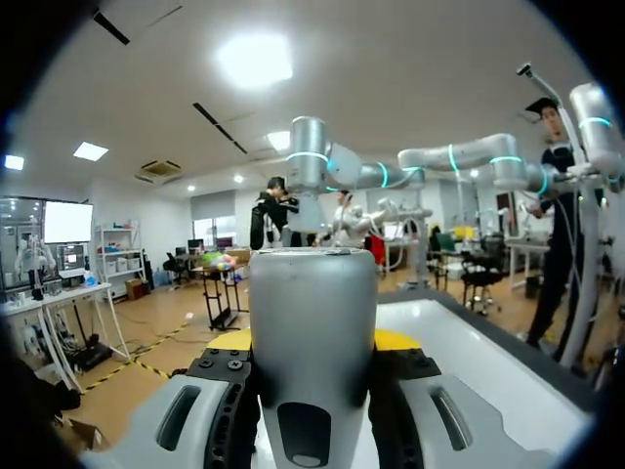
The probe seen at (x=312, y=322) or the surface at (x=328, y=73): which one is farther away from the camera? Tell me briefly.
The surface at (x=328, y=73).
checking depth order, the surface at (x=389, y=383) or the surface at (x=185, y=274) nearer the camera? Answer in a sentence.
The surface at (x=389, y=383) is the nearer one.
How far does the probe seen at (x=312, y=322) sit from the surface at (x=328, y=73)? Give it in cm. Answer in a sentence.
I get 234 centimeters.
I'm wondering how far the surface at (x=344, y=160) is from the surface at (x=280, y=145). Give it in cm. Tell me briefly.
approx 317 centimeters
distance camera the surface at (x=344, y=160)
Give it in cm. Answer in a sentence.
It's about 49 centimeters away.
